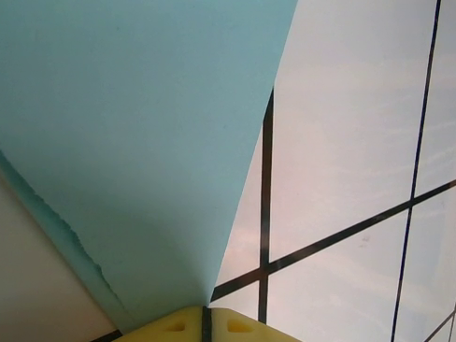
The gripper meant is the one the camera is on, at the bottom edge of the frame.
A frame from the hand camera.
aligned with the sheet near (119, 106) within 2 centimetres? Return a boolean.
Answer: false
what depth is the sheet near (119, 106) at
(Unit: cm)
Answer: ~7.0 centimetres
